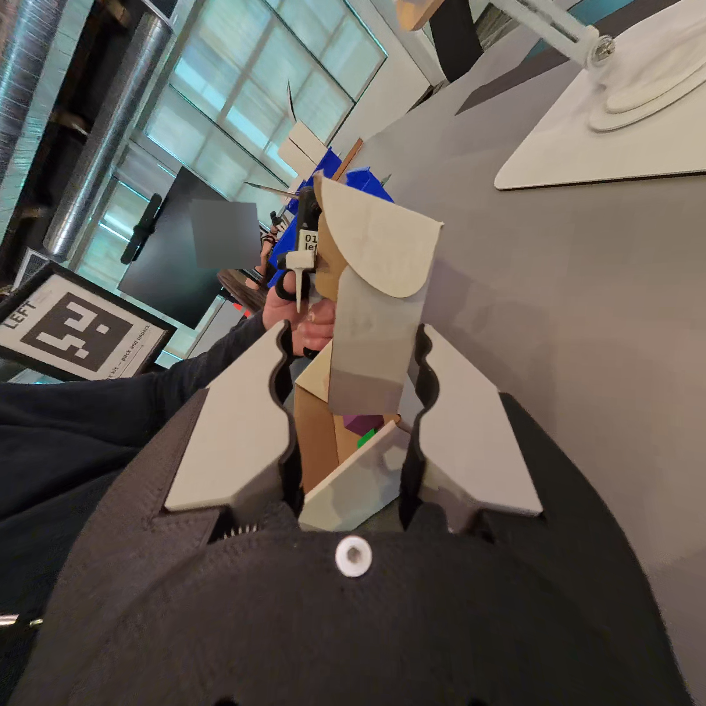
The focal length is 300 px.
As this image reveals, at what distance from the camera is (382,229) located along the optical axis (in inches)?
4.80

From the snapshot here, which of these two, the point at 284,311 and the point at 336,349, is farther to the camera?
the point at 284,311

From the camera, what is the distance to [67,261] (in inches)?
171.15

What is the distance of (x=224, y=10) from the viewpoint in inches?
148.27

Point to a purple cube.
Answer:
(363, 422)

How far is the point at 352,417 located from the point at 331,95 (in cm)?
564.5

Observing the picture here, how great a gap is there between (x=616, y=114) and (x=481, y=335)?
19.5 centimetres

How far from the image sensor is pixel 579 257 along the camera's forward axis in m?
0.19

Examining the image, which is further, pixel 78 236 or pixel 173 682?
pixel 78 236

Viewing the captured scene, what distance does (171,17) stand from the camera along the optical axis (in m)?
3.21

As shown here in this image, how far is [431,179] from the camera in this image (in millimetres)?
490

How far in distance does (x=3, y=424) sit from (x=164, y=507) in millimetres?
425

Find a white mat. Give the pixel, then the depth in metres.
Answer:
(611, 145), 0.217 metres

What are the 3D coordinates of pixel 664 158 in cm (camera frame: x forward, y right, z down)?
(17.9, 18.8, -11.7)

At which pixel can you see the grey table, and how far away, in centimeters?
(573, 343), 16.8 centimeters

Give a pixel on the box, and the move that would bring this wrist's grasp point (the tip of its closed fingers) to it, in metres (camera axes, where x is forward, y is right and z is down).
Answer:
(313, 439), offset (0.130, -0.038, 0.098)

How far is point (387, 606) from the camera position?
0.145 feet

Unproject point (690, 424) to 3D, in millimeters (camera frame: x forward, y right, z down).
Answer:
(116, 132, 28)

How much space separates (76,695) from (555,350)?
0.21m

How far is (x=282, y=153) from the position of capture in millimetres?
1708
